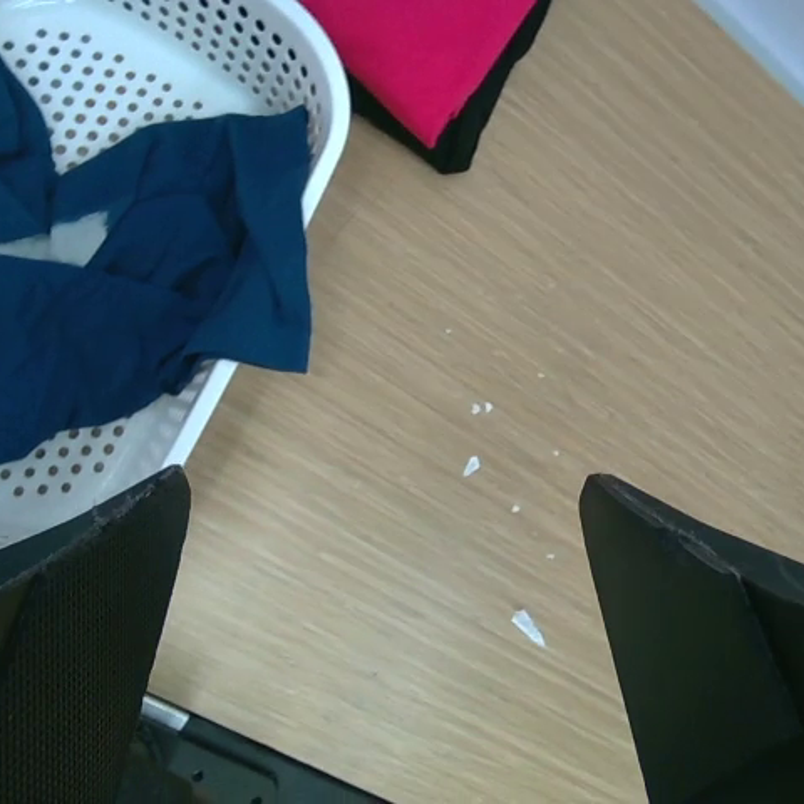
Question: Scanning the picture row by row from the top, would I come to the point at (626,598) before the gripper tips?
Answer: no

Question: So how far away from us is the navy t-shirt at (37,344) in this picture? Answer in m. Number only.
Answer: 0.357

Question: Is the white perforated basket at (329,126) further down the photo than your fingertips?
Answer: no

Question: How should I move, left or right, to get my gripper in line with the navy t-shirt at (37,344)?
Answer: left

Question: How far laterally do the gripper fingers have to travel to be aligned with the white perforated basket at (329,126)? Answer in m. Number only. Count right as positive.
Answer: -0.037

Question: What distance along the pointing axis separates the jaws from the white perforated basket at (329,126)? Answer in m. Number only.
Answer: 0.274

